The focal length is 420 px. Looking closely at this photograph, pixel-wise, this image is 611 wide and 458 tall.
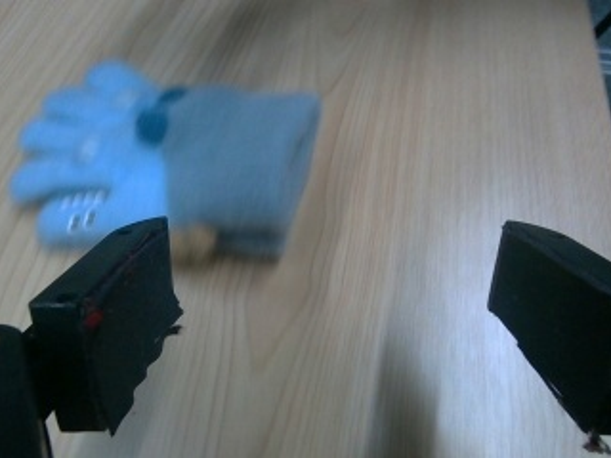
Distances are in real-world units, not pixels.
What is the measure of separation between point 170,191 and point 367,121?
0.093 meters

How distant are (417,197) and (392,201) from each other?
0.010m

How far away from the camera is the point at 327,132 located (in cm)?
18.9

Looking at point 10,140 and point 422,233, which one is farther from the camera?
point 10,140

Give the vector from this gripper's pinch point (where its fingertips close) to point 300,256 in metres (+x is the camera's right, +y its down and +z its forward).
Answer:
(-0.008, 0.003, 0.045)

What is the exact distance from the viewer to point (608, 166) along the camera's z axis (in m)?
0.171

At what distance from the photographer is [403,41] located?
0.713 ft

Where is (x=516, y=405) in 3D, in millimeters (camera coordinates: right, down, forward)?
(65, 54, 128)

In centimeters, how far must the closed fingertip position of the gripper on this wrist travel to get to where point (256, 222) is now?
4.1

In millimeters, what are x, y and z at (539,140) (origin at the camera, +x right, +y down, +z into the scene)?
(100, -38, 179)

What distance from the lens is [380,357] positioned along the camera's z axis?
138 millimetres

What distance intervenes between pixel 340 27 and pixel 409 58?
0.044 meters

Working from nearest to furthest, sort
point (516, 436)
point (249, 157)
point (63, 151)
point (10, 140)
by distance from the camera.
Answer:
point (516, 436), point (249, 157), point (63, 151), point (10, 140)

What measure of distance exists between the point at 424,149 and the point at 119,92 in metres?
0.138

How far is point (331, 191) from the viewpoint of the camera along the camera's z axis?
0.565ft

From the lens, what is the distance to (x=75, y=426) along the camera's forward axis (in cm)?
6.9

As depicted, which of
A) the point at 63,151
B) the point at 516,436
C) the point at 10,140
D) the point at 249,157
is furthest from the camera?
the point at 10,140

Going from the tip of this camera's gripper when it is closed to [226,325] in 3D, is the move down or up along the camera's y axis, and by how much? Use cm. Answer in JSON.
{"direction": "down", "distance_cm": 2.7}

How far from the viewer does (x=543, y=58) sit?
205 mm

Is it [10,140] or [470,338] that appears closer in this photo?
[470,338]

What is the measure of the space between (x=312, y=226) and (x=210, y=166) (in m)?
0.045

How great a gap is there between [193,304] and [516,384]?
11.1cm

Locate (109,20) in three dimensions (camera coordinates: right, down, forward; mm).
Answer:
(-117, -125, 244)

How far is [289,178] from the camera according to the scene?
0.504 ft

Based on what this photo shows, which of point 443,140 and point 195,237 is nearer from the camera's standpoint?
point 195,237

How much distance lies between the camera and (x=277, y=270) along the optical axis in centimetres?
15.6

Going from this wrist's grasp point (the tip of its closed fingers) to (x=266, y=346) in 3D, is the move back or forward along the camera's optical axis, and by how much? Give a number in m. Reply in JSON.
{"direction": "forward", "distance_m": 0.028}
